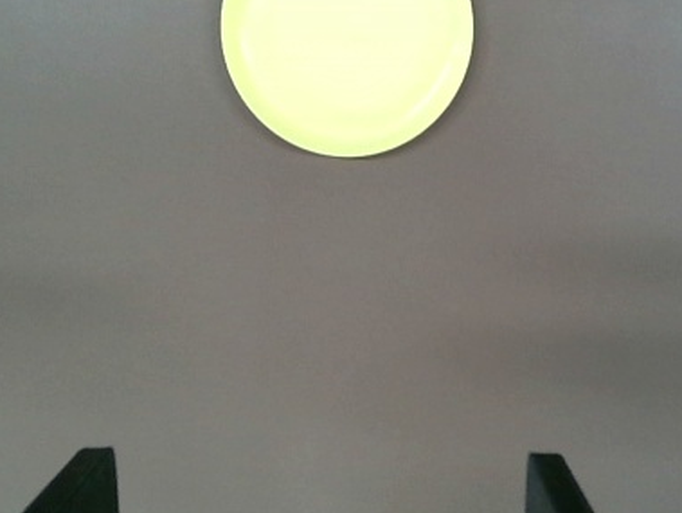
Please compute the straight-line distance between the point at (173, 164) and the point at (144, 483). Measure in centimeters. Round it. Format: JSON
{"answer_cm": 29}
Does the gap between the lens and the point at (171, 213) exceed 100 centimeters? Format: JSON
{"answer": false}
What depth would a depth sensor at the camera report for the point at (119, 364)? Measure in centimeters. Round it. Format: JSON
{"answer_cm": 61}
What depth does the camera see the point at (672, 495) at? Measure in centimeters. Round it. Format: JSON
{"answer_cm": 61}
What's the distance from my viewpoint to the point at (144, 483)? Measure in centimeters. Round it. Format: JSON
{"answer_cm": 64}
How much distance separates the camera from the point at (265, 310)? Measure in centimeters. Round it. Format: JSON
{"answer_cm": 59}
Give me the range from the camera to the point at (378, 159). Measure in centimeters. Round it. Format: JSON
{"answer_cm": 55}
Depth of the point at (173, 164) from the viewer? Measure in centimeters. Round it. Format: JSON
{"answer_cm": 56}
